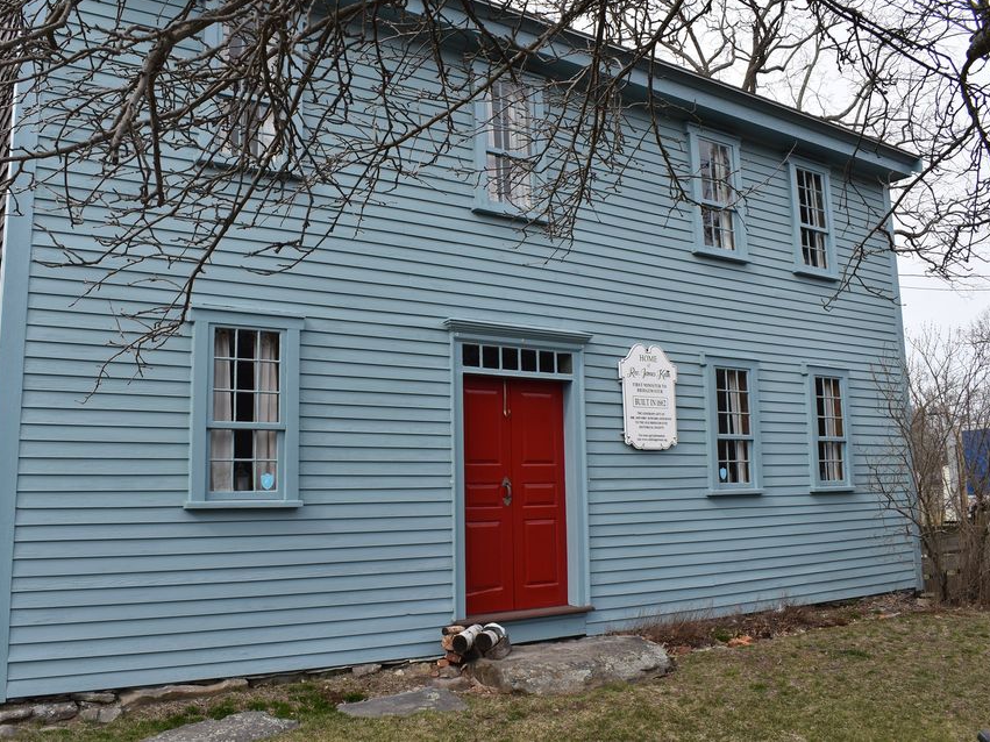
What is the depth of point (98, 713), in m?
6.59
